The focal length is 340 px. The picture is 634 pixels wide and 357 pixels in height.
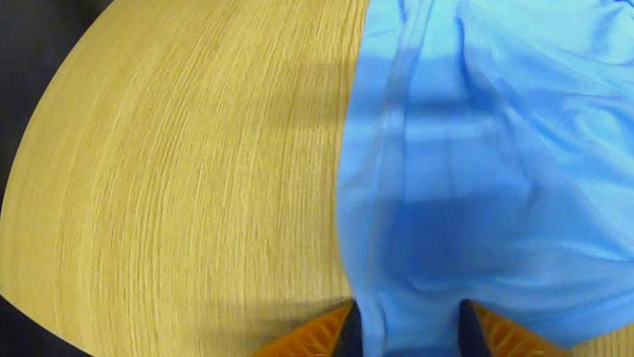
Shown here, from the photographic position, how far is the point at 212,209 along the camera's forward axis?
0.199m

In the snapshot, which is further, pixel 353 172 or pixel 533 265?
pixel 353 172

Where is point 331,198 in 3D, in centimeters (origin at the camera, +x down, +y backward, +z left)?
(1.2, -18.1, -0.7)

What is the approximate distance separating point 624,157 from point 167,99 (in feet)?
1.070

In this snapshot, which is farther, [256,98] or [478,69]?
[256,98]

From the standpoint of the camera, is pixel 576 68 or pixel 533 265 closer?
pixel 533 265

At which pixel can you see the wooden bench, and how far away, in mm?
[182, 134], 232 mm

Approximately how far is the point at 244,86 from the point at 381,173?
130 millimetres

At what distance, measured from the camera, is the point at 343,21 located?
0.787 feet

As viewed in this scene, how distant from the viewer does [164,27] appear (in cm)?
31.4

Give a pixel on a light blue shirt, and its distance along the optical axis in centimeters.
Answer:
[538, 123], 15.1 centimeters

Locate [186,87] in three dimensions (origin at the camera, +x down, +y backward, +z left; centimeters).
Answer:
(-8.1, -25.3, 11.1)

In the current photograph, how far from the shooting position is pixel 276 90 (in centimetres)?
22.4

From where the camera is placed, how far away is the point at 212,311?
0.175m

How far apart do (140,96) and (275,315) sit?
237 mm

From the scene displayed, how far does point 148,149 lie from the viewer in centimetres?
23.7

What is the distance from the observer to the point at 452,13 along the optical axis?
209 mm

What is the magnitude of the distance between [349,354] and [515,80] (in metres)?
0.190

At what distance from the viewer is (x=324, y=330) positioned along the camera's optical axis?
12.5cm
